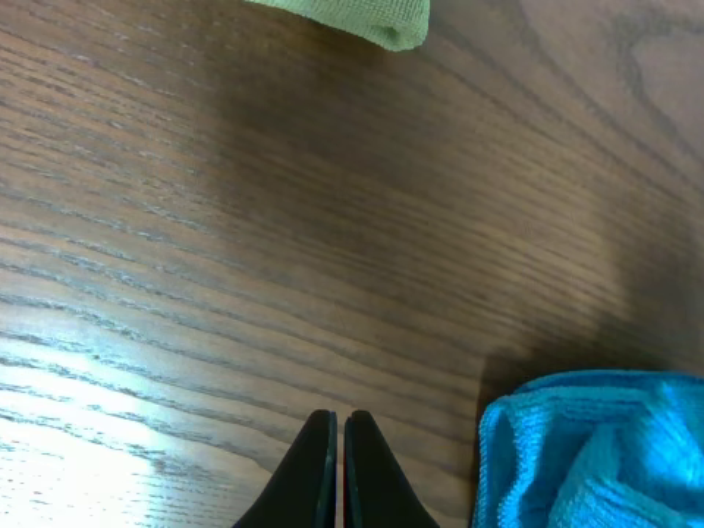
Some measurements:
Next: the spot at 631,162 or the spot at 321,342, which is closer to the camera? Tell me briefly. The spot at 321,342 is the nearer one.
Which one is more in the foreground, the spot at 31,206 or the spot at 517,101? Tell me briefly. That's the spot at 31,206.
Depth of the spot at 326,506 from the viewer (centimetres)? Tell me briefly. I'd say 7 cm.
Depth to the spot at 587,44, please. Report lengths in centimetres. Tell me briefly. The spot at 587,44 sits about 23 cm away.
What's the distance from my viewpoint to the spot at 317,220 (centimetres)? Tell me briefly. Roughly 20 cm from the viewpoint.
